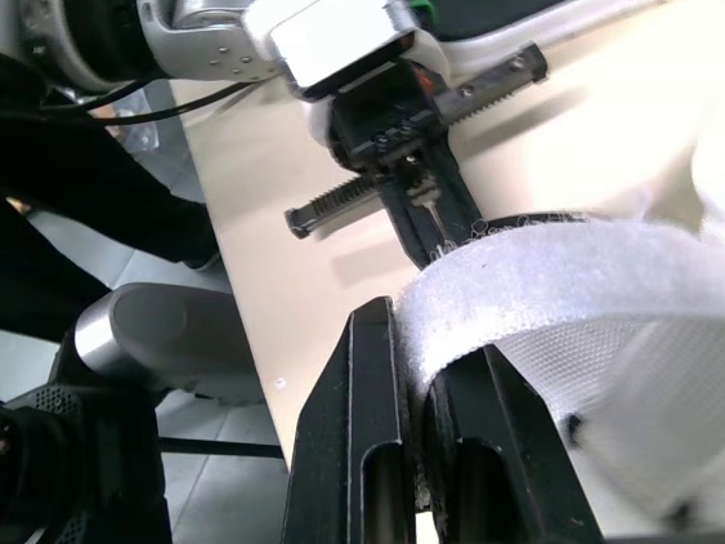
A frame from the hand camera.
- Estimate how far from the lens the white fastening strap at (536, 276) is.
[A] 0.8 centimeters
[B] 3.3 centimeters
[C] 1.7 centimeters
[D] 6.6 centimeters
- D
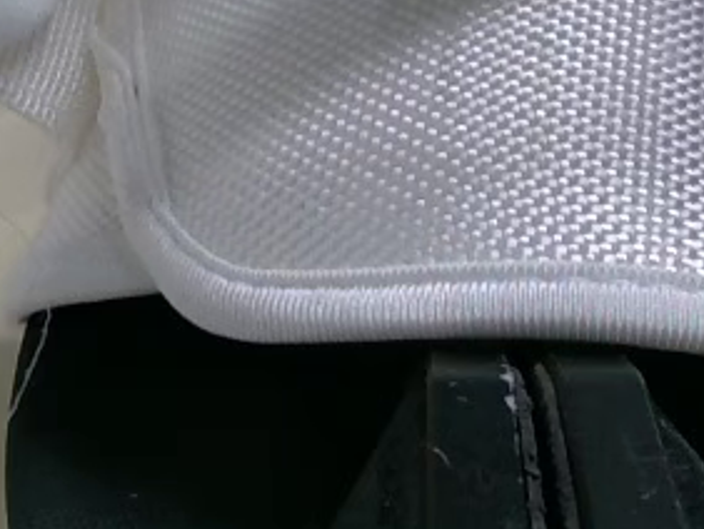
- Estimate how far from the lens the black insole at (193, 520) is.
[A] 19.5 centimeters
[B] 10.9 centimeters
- B
